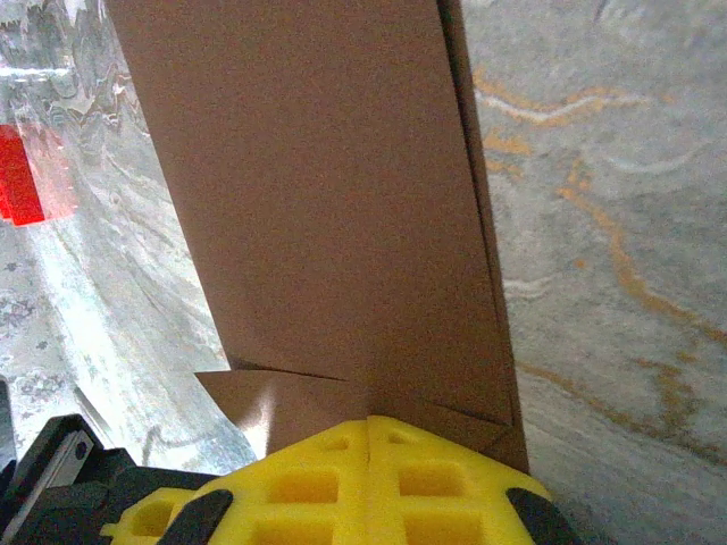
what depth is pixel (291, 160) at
The z-distance from the camera to pixel (291, 160) is 3 in.
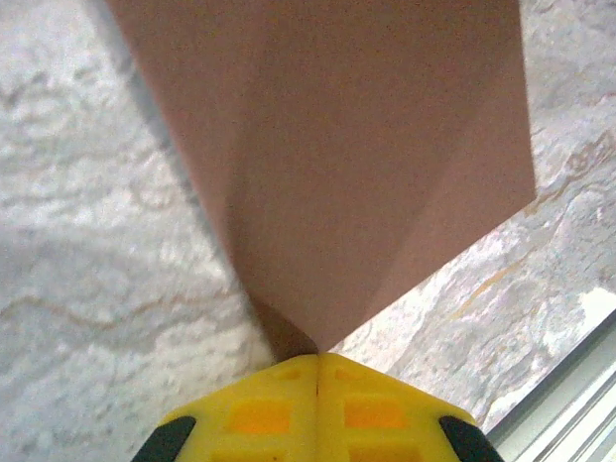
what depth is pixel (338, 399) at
The z-distance from the camera to pixel (338, 399) is 3 in.
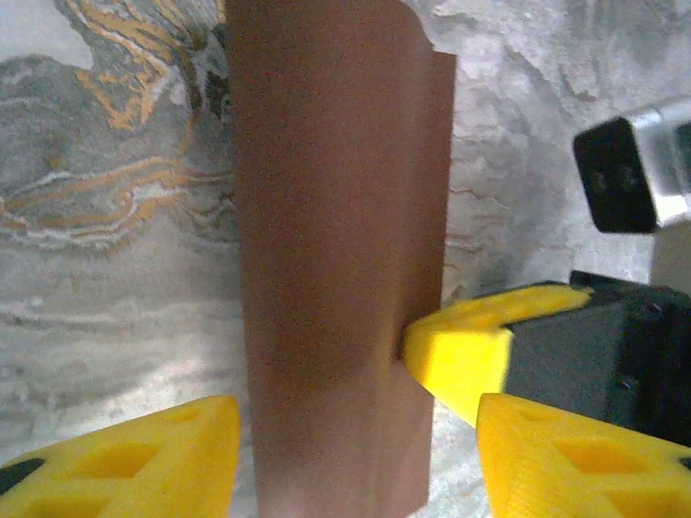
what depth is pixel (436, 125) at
The z-distance from the camera to pixel (436, 125) is 6 in.
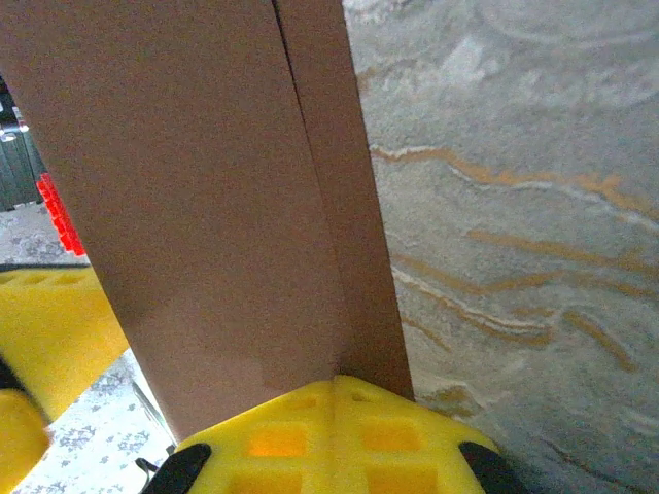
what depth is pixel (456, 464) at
The z-distance from the camera to pixel (456, 464) is 2 in.
